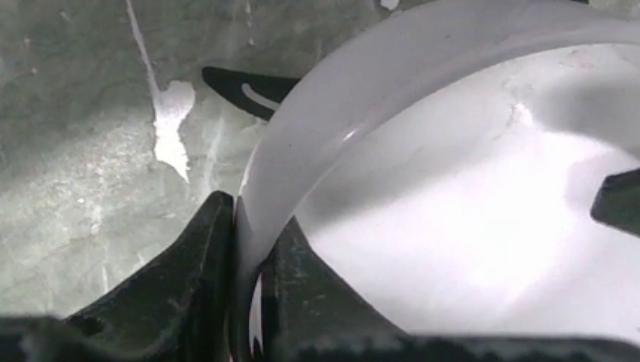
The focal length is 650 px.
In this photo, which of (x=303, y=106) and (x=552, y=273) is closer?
(x=303, y=106)

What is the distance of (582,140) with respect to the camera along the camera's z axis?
155mm

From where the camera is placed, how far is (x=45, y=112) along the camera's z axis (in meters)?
0.20

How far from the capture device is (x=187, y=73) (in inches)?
8.02

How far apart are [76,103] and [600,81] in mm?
148

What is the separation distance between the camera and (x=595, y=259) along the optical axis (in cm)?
16.8

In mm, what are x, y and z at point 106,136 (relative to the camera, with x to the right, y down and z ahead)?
(-69, -14, 204)

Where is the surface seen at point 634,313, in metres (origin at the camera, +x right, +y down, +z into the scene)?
(0.076, 0.032, 0.163)

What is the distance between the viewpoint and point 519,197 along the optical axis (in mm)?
165

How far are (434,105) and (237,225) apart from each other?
53mm

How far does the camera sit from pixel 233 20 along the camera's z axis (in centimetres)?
20.1

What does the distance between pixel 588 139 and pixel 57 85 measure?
0.494 ft

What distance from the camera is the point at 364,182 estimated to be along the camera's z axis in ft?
0.50

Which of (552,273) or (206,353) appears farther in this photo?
(552,273)

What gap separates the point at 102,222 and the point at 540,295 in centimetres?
13.8

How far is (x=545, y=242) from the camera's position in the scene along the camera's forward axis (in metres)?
0.17

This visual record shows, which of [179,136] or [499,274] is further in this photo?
[179,136]

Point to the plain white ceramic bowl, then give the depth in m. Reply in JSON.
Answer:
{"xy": [502, 216], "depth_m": 0.167}
